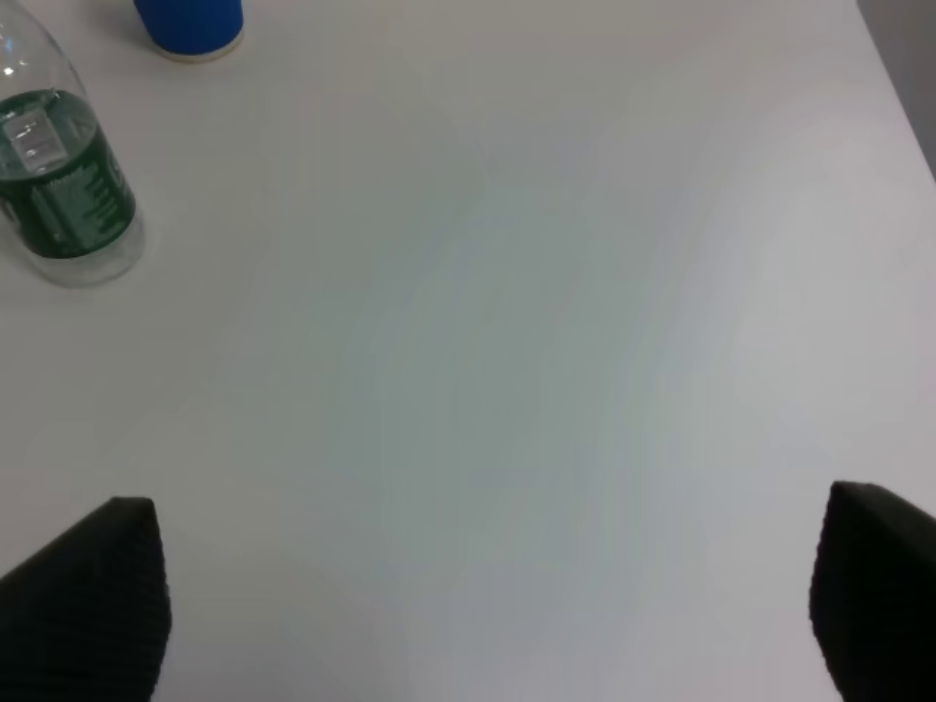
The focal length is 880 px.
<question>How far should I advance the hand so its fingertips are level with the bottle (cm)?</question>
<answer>Something like 28.3cm.</answer>
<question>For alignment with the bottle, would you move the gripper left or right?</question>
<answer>Looks like left.</answer>
